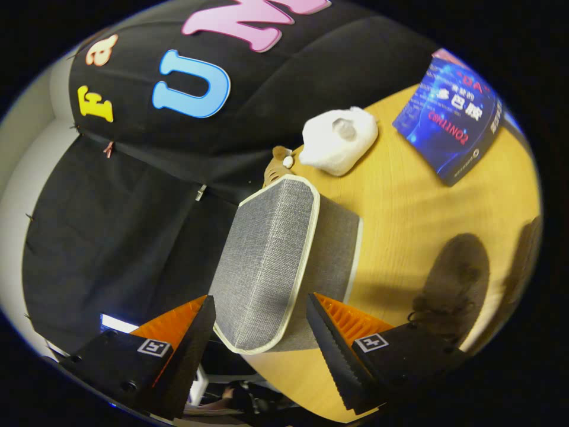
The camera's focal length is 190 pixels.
Estimate, in the real 3D scene, the distance from point (428, 210) to the wooden table at (410, 201). Use centimetres. -> It's about 4.0 centimeters.
depth from camera for the small brown toy at (280, 163)
Use centimetres. -> Roughly 63.6 centimeters from the viewpoint.
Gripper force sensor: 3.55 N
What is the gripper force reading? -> 3.55 N
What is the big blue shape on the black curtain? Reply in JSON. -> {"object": "letter U"}
What's the camera depth reading for the wooden table at (410, 201)? Use centimetres. -> The camera is 27.1 centimeters from the wooden table at (410, 201).
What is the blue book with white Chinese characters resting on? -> It is resting on the wooden table.
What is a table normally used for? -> It is used for holding things at a convenient height.
Please give distance of the grey fabric storage box at (271, 255) from the small brown toy at (280, 163). Use centimetres. -> Somewhere around 48.6 centimeters.
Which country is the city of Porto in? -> Portugal
